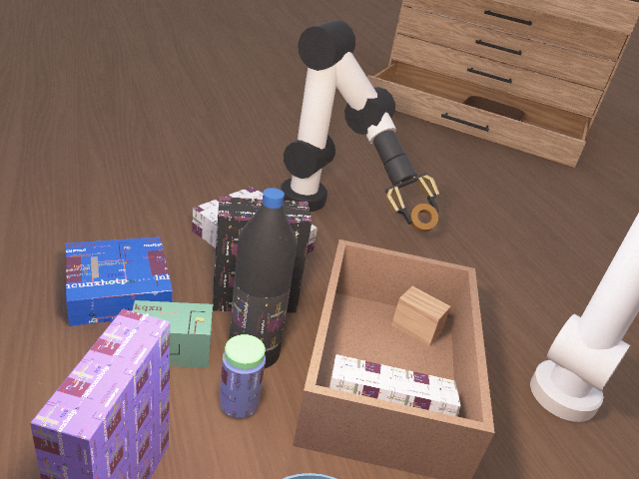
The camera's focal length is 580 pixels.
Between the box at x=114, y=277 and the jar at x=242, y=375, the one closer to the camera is the jar.
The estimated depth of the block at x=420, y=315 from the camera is 41 in.
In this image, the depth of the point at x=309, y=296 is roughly 45 in.
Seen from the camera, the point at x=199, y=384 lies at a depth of 36 in.
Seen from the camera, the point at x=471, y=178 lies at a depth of 66 in.
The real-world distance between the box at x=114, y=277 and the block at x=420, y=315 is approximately 21 in.
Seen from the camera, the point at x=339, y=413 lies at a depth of 31 in.
